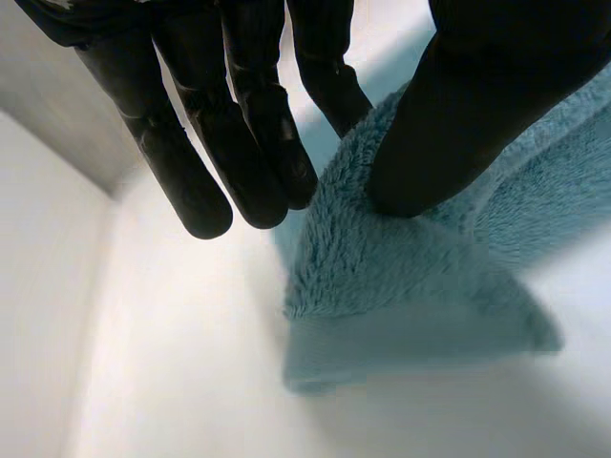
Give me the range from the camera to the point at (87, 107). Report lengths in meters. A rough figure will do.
0.58 m
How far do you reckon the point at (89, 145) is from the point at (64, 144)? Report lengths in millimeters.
35 mm
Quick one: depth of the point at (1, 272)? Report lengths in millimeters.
386 mm
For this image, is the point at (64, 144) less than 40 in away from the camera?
yes
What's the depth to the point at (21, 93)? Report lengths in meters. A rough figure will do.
0.54 m
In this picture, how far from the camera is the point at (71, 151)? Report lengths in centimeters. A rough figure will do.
61 cm
